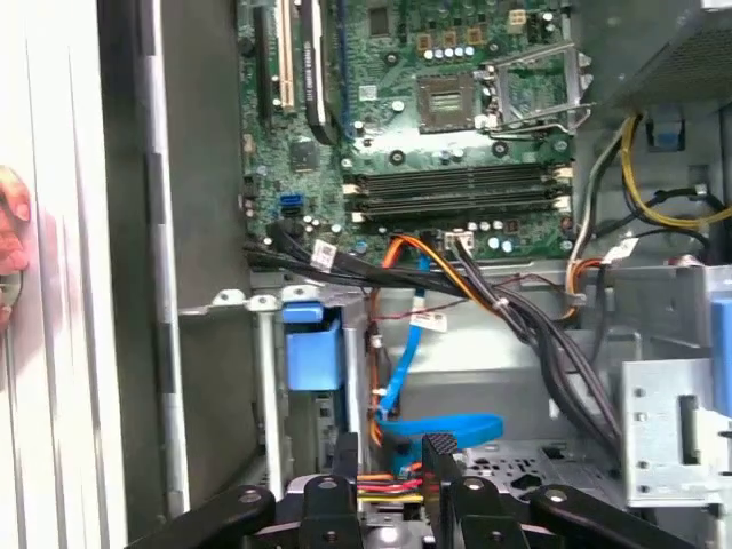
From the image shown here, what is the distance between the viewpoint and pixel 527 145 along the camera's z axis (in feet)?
1.090

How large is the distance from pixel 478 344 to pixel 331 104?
0.680 ft

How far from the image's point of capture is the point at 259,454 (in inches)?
14.06

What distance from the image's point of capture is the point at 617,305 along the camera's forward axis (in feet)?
0.871

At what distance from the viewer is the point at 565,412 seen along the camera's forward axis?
0.751 ft

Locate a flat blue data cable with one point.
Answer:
(440, 432)

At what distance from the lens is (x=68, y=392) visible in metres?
0.398

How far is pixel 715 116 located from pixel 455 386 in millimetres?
273

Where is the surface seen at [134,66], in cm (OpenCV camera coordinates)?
(-10.1, -9.4, 19.9)

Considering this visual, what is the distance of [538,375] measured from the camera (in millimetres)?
348

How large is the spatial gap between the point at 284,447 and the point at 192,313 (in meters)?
0.077

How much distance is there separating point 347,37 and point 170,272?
0.243 meters

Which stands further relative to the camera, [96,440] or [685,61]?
[96,440]

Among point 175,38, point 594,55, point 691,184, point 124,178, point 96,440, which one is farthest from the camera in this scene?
point 96,440

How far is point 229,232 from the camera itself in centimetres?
31.2

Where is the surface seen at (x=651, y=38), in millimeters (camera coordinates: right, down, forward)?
(145, -121, 226)

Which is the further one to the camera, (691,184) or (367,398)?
(691,184)

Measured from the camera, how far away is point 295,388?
0.208 m
